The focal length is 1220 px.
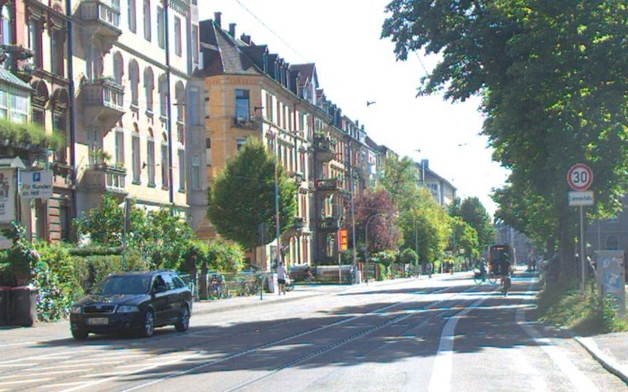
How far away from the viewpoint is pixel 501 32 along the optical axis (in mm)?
36408

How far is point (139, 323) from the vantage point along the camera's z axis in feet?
91.5

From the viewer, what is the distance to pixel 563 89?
29.7 meters

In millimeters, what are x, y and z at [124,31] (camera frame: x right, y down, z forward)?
(-9701, -8071, 64371)

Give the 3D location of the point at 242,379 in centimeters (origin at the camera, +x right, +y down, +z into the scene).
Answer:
(-97, 240, 1675)

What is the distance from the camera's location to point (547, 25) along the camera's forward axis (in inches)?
1205

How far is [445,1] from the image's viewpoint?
3840cm

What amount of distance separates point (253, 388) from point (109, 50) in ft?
155

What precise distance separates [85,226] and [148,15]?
70.6 ft

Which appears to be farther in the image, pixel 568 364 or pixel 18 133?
pixel 18 133

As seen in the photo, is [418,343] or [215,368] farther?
[418,343]

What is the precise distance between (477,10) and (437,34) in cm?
178

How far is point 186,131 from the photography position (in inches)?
2918

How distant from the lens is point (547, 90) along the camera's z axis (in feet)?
101

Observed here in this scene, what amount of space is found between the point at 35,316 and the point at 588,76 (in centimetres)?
1714

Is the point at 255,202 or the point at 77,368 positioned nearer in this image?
the point at 77,368

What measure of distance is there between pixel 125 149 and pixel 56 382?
46760mm

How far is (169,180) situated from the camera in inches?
2797

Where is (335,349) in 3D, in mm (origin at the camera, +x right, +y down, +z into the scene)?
(374, 2596, 21582)

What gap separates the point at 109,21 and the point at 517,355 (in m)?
43.8

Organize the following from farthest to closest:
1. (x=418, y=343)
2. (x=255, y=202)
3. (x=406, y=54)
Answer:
(x=255, y=202) > (x=406, y=54) > (x=418, y=343)

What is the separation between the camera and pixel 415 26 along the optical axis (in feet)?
132

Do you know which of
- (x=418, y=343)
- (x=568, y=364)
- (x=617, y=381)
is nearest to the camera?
(x=617, y=381)
